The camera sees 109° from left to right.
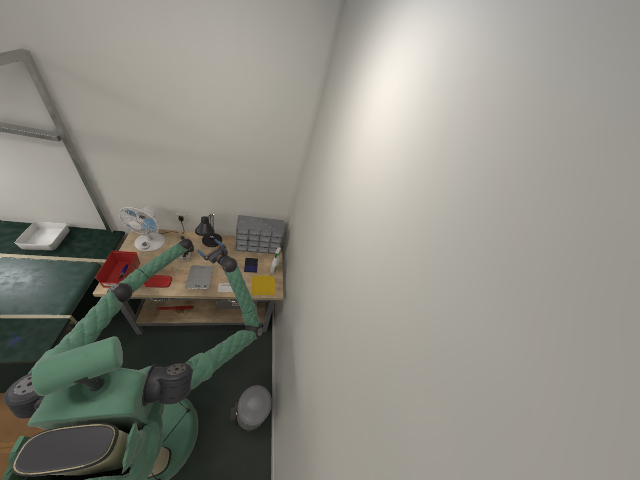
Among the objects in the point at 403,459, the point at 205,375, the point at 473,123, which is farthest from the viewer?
the point at 205,375

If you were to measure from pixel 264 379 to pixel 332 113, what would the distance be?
2287mm

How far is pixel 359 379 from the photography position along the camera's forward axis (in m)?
0.67

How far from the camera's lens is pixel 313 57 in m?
1.31

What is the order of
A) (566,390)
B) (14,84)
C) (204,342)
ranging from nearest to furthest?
(566,390) → (14,84) → (204,342)

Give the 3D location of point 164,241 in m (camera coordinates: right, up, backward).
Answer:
(-1.316, -0.013, -1.943)

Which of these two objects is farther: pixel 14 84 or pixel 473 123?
pixel 14 84

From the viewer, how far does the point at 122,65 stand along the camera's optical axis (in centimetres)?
122.4

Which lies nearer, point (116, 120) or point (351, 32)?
point (351, 32)

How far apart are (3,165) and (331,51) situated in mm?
2217

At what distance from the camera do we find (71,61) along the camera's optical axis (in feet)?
3.89

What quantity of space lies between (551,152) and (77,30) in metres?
1.91

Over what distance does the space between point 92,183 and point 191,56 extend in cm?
119.7

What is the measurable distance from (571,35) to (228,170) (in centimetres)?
178.3

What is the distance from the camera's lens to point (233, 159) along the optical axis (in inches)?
65.91

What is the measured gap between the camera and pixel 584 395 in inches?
9.25

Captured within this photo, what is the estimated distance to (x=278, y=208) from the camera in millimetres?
2052

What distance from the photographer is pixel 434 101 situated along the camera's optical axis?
1.581 feet

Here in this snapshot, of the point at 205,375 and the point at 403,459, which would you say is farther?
the point at 205,375

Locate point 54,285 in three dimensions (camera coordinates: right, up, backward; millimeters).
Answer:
(-1814, -311, -1569)

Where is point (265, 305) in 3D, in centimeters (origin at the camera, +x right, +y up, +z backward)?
(-59.5, -71.5, -250.5)

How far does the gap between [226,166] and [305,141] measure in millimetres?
615

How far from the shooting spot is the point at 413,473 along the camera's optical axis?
0.44 m
